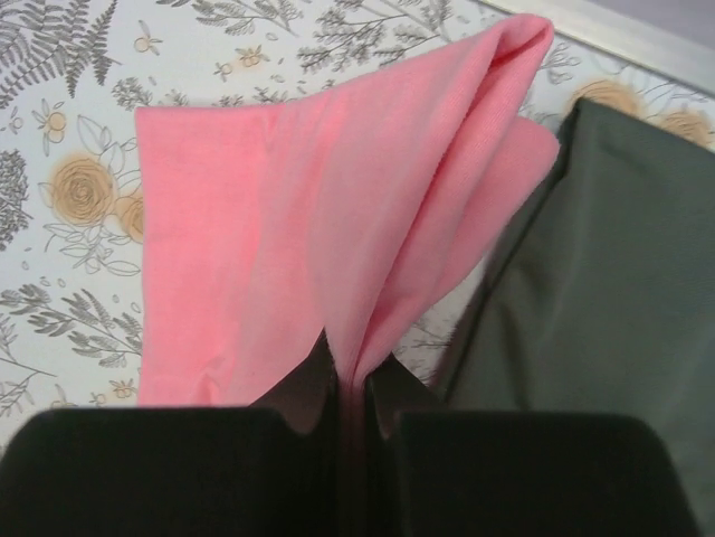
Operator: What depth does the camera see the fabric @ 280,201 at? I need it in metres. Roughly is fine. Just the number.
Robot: 0.22
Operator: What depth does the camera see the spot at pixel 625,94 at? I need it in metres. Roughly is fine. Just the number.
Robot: 0.23
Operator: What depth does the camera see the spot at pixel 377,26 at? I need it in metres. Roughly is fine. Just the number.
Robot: 0.24
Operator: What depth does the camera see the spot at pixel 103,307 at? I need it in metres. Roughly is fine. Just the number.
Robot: 0.25
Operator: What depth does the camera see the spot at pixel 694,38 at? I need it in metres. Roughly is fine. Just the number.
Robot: 0.23
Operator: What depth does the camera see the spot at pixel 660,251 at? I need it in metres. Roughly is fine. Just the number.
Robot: 0.21
